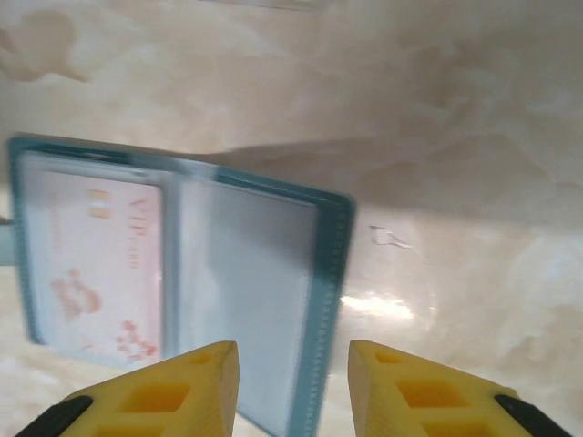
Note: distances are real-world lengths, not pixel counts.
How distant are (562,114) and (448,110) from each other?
0.125 feet

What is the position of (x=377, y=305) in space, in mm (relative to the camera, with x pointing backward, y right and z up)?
(-153, 37, -35)

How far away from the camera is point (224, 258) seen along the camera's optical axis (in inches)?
5.89

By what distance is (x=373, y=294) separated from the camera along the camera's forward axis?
15.2 cm

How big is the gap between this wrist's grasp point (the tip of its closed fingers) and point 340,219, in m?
0.065

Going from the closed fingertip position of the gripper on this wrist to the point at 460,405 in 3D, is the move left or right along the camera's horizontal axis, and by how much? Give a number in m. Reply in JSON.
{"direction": "right", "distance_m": 0.029}

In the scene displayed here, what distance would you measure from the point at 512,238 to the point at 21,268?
0.217 m

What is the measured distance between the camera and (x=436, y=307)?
0.489 feet

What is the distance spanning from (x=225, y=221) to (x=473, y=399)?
0.352 feet

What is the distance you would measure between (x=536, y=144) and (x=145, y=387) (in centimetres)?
14.3

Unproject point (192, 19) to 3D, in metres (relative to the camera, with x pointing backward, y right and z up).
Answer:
(-0.133, -0.037, 0.076)

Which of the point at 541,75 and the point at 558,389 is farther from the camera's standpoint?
the point at 558,389

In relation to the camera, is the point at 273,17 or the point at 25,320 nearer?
the point at 273,17

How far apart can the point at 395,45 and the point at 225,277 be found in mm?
111

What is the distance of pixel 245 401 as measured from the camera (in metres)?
0.174

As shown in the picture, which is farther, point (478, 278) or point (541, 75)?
point (478, 278)

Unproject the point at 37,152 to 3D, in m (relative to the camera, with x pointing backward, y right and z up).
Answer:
(-0.151, -0.108, 0.030)

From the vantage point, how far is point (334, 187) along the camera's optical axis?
142mm

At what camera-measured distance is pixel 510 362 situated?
0.150m

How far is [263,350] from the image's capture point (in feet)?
0.539

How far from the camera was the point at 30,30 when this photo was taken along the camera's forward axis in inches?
5.65

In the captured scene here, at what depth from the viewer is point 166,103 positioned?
14.3 centimetres

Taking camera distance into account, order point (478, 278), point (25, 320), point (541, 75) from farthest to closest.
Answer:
point (25, 320)
point (478, 278)
point (541, 75)

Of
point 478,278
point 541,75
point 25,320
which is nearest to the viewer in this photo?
point 541,75

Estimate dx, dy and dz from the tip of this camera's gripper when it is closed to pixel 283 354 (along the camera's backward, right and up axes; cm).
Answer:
(-7.0, -0.4, -2.5)

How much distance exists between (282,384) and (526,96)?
156 mm

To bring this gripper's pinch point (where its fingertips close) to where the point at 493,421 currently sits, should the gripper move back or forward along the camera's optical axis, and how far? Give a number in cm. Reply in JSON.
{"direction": "back", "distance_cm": 3.7}
